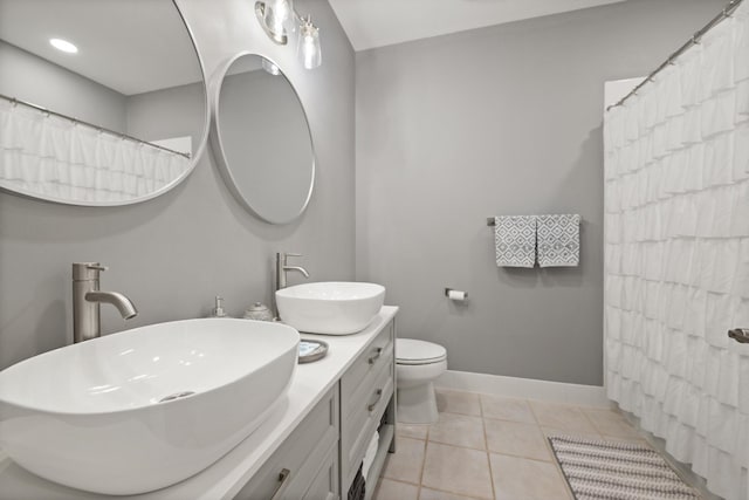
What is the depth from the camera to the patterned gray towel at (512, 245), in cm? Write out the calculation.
Opposite edges: (515, 215), (515, 267)
True size across the view ~ 35.0 cm
Apparent size = 267 - 215 = 52 px
Focal length ~ 310 px
Distance = focal length * true size / apparent size = 310 * 35.0 / 52 = 208.7 cm
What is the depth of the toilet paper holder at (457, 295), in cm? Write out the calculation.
Opposite edges: (444, 293), (467, 298)
True size across the view ~ 16.9 cm
Apparent size = sqrt((467 - 444)**2 + (298 - 293)**2) = 24 px
Distance = focal length * true size / apparent size = 310 * 16.9 / 24 = 218.3 cm
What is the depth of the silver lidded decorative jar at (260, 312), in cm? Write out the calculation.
Opposite edges: (244, 314), (273, 317)
True size across the view ~ 10.0 cm
Apparent size = sqrt((273 - 244)**2 + (317 - 314)**2) = 29 px
Distance = focal length * true size / apparent size = 310 * 10.0 / 29 = 106.9 cm
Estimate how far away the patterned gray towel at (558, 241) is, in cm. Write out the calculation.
Opposite edges: (558, 214), (558, 267)
True size across the view ~ 34.3 cm
Apparent size = 267 - 214 = 53 px
Distance = focal length * true size / apparent size = 310 * 34.3 / 53 = 200.6 cm
